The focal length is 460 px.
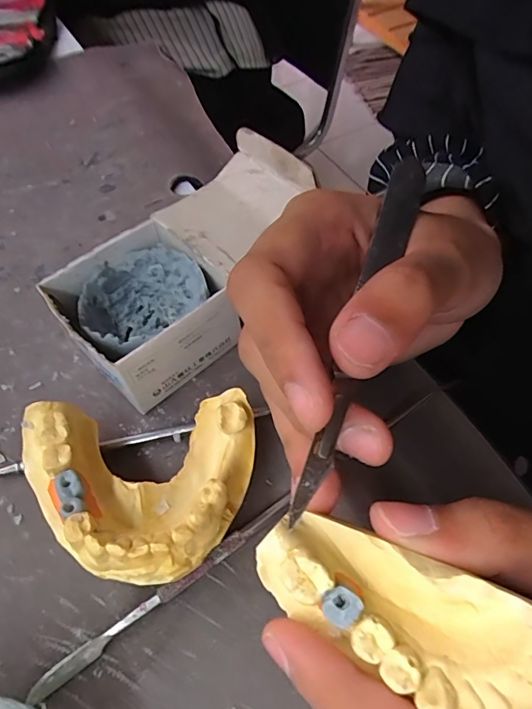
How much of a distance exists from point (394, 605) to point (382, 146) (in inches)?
78.62

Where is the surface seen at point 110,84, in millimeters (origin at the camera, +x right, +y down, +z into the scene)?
(-105, -184, 327)

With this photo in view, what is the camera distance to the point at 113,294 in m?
0.202

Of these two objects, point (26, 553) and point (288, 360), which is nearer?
point (288, 360)

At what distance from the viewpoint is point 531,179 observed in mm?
204

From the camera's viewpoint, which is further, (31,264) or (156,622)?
(31,264)

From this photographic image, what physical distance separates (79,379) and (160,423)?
0.042m

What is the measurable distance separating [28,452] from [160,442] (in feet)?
0.146

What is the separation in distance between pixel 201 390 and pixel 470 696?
0.440ft

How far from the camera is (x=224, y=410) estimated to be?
158 millimetres

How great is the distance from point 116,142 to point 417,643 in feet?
0.984

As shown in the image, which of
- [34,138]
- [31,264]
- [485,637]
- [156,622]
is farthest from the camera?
[34,138]

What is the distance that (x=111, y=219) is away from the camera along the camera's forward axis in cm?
25.2

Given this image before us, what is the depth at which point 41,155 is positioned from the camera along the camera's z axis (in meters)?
0.282

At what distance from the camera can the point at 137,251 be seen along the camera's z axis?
0.648 ft

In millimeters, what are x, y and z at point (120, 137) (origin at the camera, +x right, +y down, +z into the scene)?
(-89, -133, 293)

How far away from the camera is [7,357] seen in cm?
20.5

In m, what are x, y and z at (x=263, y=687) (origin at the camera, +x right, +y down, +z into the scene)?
(-0.001, 0.096, 0.130)

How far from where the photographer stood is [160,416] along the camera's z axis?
0.605 feet

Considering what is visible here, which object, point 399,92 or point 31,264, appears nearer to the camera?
point 31,264

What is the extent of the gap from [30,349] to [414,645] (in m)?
0.188

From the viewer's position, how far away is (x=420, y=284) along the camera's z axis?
4.55 inches

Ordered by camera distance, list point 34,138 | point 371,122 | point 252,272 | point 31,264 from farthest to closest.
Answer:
point 371,122 → point 34,138 → point 31,264 → point 252,272
